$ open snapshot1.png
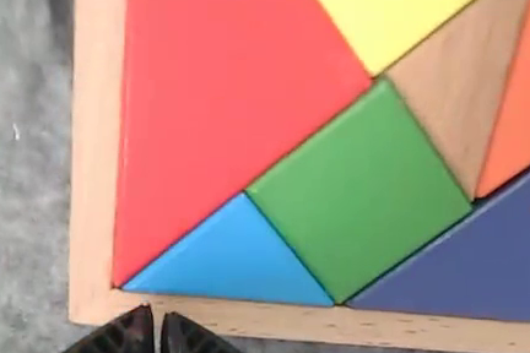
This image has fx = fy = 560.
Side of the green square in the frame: right.
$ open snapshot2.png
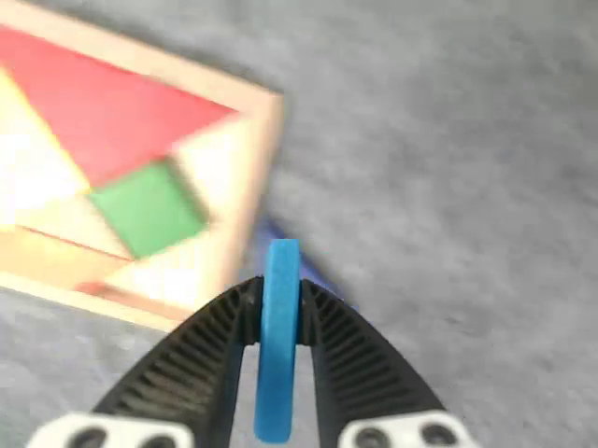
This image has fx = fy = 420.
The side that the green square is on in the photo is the left.
